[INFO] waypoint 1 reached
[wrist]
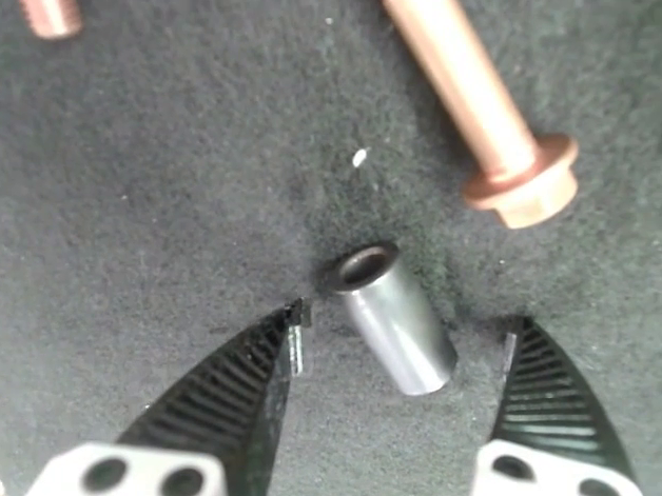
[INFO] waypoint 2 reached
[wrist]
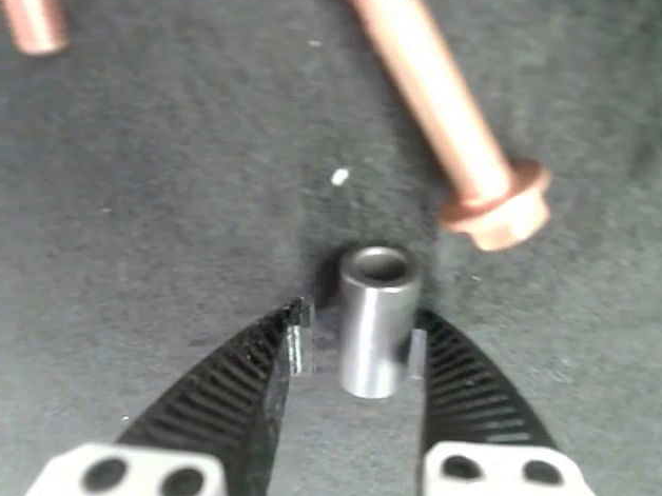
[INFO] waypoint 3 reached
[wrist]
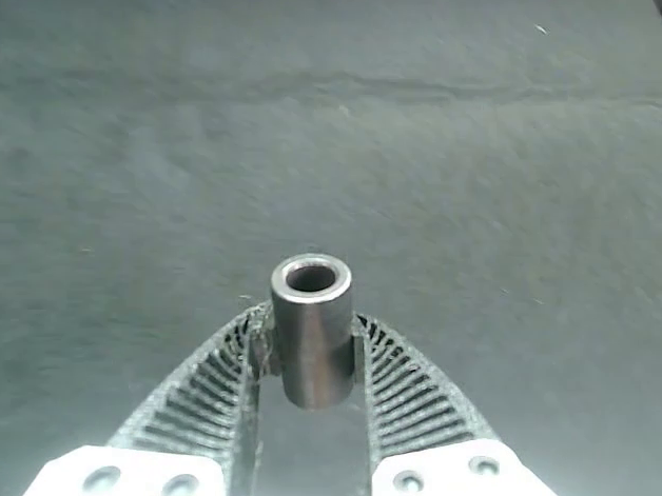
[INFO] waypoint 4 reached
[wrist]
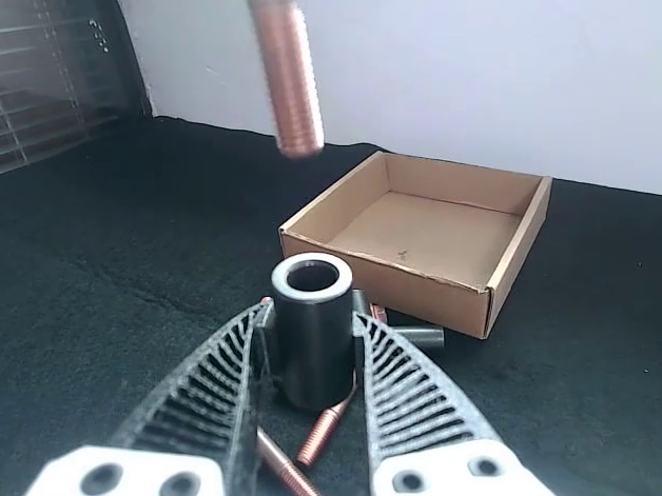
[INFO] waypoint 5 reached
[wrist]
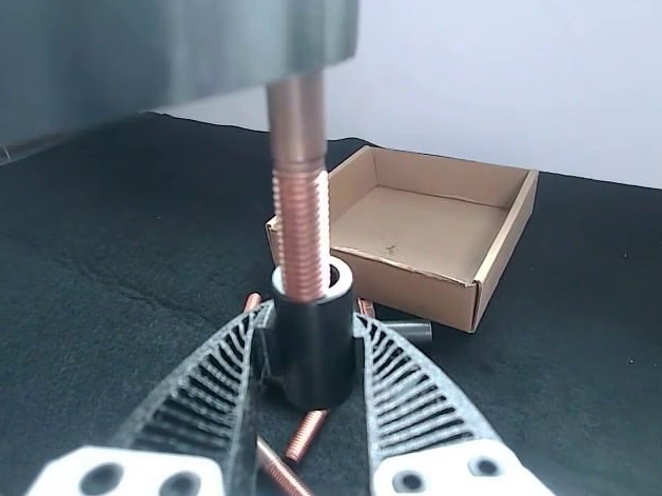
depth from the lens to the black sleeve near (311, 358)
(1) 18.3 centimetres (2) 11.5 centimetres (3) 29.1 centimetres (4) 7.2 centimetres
(2)
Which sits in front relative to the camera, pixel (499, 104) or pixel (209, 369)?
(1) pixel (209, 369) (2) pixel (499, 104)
(1)
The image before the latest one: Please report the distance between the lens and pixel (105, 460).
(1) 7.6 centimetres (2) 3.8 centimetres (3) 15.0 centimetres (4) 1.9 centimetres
(1)
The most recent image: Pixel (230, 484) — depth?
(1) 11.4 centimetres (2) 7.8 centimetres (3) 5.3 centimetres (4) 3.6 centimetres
(2)
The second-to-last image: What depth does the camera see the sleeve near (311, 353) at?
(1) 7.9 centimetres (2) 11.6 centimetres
(2)
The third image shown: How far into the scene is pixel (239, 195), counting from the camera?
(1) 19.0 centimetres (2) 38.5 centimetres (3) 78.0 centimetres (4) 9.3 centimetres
(1)
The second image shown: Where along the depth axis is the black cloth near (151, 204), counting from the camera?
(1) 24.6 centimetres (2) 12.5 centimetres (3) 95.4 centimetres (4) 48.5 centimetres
(2)
